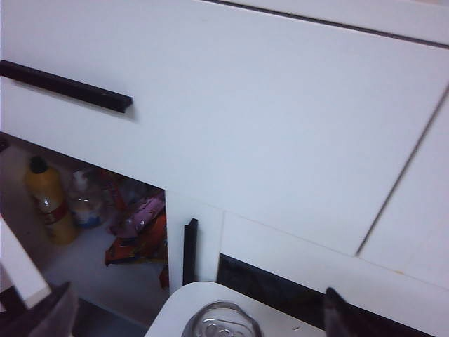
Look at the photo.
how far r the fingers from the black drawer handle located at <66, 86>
0.253 m
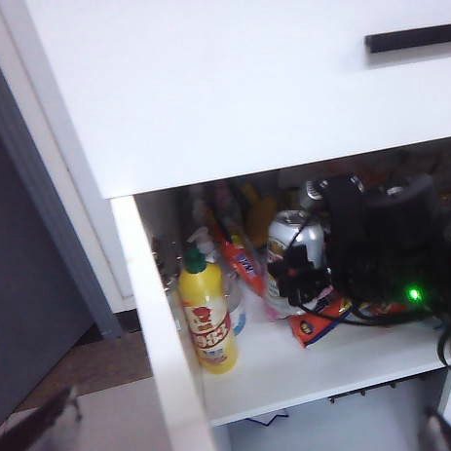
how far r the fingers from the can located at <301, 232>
0.362 m
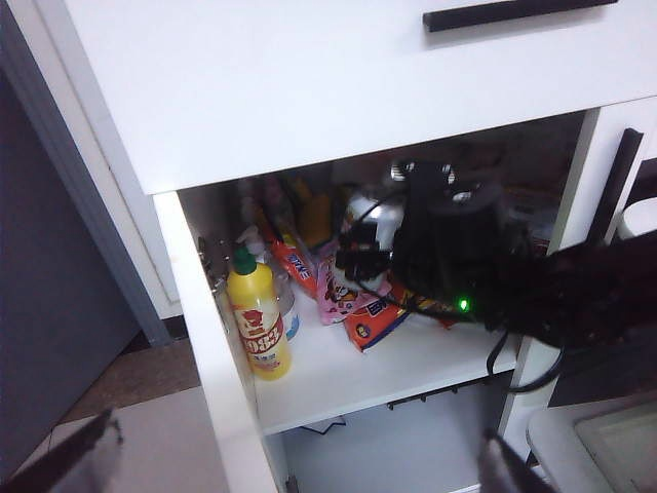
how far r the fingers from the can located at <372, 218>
0.381 m
